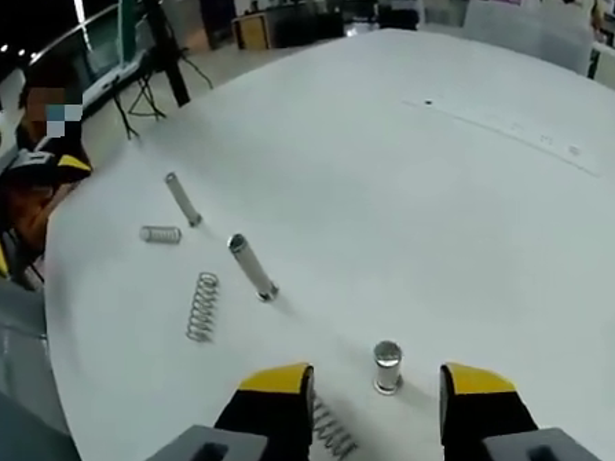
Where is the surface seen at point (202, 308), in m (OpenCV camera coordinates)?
(-0.082, 0.058, 0.210)

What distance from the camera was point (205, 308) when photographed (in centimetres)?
20.9

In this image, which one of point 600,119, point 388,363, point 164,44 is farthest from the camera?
point 164,44

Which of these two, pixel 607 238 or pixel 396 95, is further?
pixel 396 95

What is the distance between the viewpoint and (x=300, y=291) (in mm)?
203

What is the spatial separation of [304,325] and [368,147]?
0.683ft

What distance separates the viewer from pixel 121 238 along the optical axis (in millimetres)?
299

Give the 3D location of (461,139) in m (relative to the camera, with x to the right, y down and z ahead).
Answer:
(0.173, -0.108, 0.292)

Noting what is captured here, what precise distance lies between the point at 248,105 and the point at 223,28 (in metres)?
5.968

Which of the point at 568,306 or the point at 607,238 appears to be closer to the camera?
the point at 568,306

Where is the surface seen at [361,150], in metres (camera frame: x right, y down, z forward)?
(0.056, -0.087, 0.306)

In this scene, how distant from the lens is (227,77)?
11.659 ft

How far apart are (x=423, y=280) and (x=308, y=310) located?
8.1 centimetres

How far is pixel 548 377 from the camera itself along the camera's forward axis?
114 millimetres

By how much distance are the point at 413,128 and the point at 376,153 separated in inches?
2.82

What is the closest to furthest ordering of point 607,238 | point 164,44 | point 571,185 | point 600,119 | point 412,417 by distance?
point 412,417, point 607,238, point 571,185, point 600,119, point 164,44

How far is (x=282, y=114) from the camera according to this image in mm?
414

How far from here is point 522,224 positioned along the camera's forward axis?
195 mm

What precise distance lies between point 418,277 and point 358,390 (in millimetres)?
88

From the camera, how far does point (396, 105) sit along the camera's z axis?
1.231 feet

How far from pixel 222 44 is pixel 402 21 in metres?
3.553

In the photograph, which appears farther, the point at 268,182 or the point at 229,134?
the point at 229,134

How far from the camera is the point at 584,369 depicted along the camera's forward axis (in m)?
0.106
